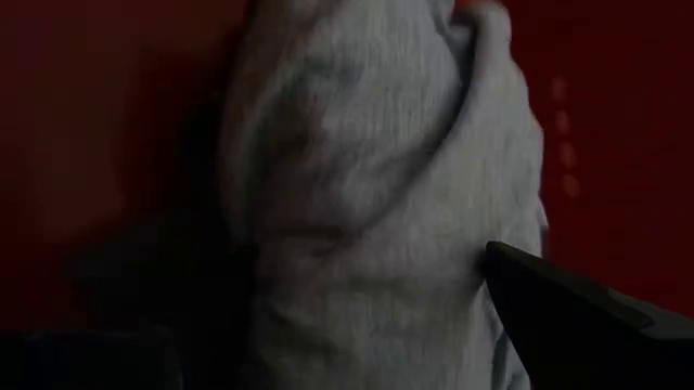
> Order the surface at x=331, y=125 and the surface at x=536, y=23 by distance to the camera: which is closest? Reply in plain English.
Looking at the surface at x=331, y=125 and the surface at x=536, y=23, what sits nearer the lens is the surface at x=331, y=125.
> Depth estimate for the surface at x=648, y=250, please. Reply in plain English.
Looking through the camera, the surface at x=648, y=250 is about 315 mm away.
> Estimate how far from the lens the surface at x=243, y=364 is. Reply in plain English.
The surface at x=243, y=364 lies at roughly 86 mm from the camera.
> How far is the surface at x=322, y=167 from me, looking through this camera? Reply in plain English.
The camera is separated from the surface at x=322, y=167 by 92 mm.
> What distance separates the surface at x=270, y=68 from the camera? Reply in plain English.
Measured from the camera, the surface at x=270, y=68 is 94 mm away.
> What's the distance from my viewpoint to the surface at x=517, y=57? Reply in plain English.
From where the picture was taken, the surface at x=517, y=57 is about 339 mm away.
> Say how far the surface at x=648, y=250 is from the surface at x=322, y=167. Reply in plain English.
Going straight from the surface at x=648, y=250 to the surface at x=322, y=167 covers 362 mm.
